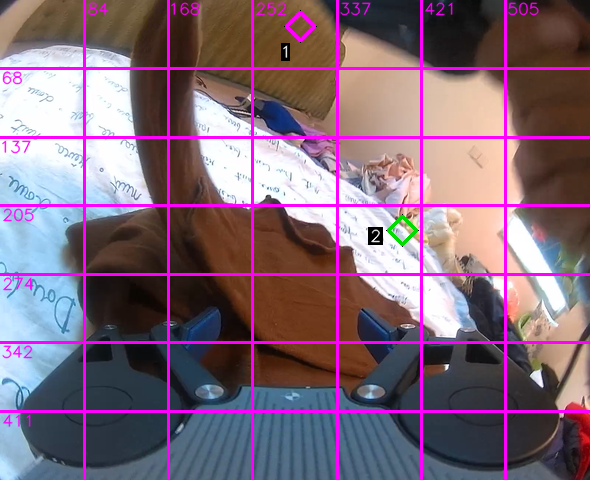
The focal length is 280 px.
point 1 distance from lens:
40.0 inches
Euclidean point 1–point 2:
44.0 inches
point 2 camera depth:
26.4 inches
